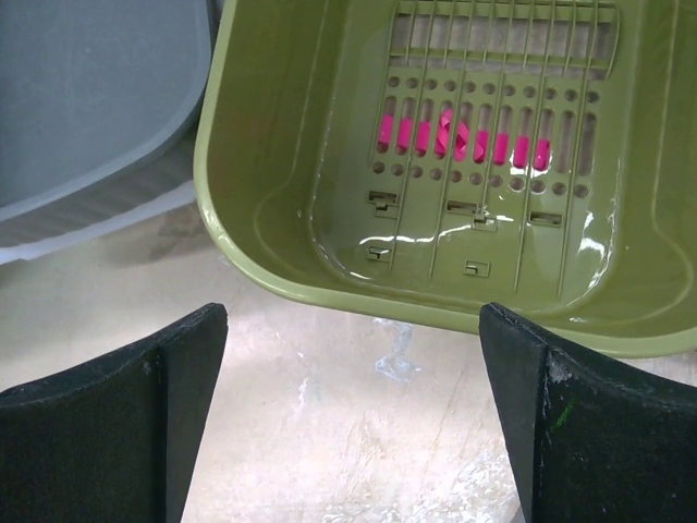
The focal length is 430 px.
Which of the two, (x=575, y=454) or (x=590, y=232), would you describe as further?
(x=590, y=232)

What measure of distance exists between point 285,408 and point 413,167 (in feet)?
0.753

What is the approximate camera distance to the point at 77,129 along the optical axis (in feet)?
1.068

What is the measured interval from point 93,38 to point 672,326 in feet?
1.463

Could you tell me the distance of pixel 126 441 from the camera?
0.086 metres

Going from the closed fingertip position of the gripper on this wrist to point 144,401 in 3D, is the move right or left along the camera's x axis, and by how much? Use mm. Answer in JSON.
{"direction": "left", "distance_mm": 45}

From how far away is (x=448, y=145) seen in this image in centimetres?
34.9

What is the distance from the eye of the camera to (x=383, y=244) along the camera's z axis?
0.351 m

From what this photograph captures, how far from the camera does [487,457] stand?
0.332m

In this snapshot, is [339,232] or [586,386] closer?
[586,386]

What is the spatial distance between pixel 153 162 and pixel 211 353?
5.89 inches

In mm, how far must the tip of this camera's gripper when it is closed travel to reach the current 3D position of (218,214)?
102

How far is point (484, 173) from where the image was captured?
34.0 cm

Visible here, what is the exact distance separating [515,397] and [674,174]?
9.36 inches

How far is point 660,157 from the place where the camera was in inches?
11.25

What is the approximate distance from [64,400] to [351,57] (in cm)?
36.8

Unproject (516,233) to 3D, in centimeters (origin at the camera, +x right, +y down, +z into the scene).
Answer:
(12.5, -2.6, 33.1)

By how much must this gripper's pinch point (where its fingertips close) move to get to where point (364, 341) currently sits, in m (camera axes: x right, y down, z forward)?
(0.009, 0.047, 0.210)

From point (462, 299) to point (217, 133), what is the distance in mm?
218

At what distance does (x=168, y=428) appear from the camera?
10.4cm

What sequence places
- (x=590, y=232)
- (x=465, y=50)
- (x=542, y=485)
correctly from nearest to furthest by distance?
(x=542, y=485)
(x=590, y=232)
(x=465, y=50)

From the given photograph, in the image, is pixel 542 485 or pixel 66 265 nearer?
pixel 542 485

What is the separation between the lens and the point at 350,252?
1.166ft

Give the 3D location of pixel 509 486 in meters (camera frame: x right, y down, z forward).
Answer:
(0.119, 0.169, 0.327)

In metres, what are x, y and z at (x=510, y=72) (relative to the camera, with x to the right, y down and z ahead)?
(0.128, -0.160, 0.349)

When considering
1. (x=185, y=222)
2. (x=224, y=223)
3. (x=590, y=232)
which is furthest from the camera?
(x=185, y=222)

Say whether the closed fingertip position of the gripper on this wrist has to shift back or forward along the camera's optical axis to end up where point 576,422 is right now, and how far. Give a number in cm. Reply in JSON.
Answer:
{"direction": "back", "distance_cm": 6.4}
